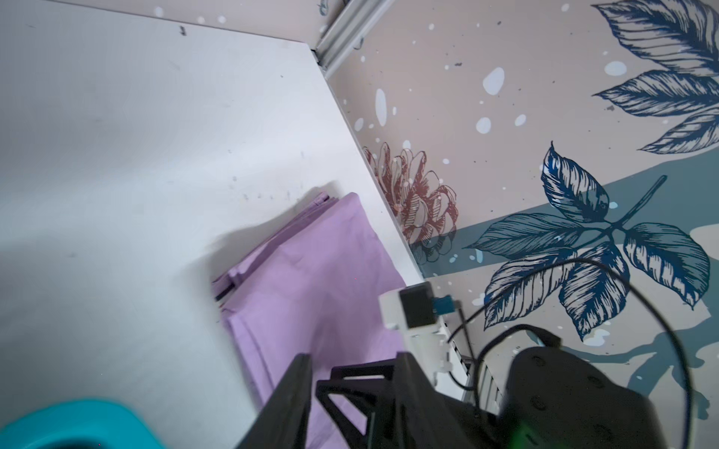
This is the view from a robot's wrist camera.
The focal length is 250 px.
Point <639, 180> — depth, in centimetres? 34.1 cm
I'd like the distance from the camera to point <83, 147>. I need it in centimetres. 22.0 cm
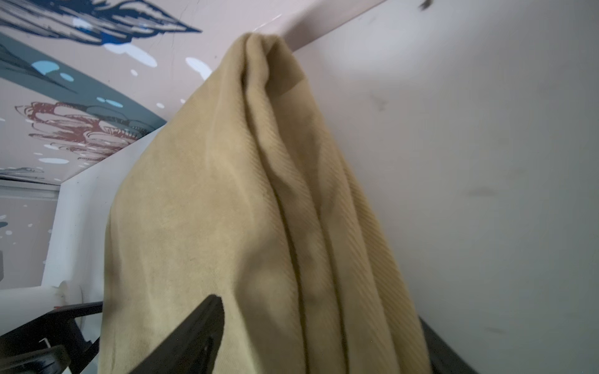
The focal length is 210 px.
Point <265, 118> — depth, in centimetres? 9.7 cm
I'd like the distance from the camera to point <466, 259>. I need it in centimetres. 8.1 cm
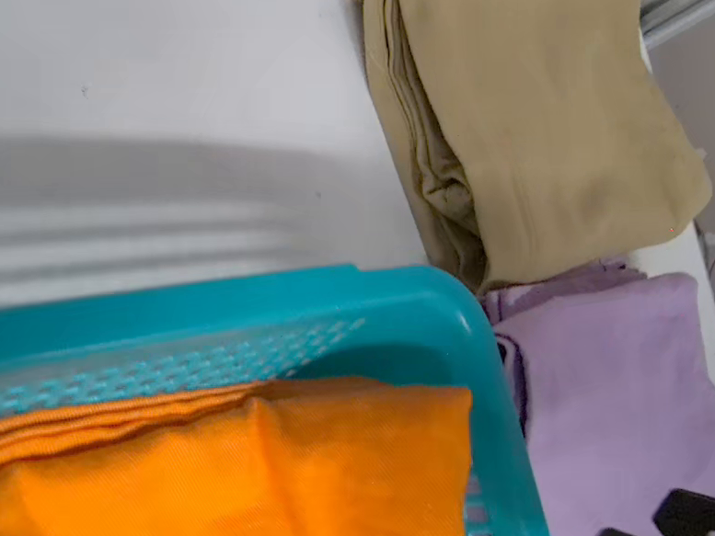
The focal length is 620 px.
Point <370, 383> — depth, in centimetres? 27.0 cm
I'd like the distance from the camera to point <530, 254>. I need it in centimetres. 43.3 cm
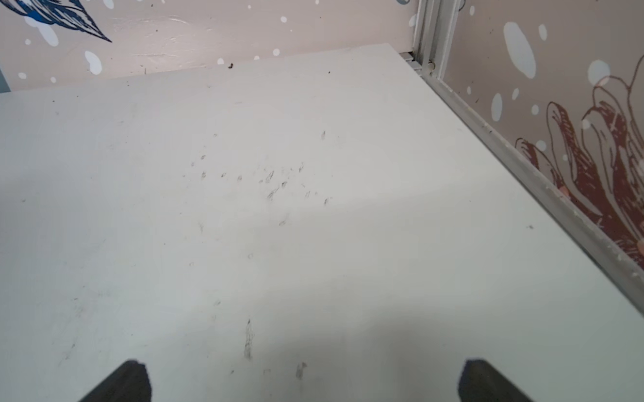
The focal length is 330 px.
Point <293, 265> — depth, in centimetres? 21.6 cm
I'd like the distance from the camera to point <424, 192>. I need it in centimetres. 27.0 cm
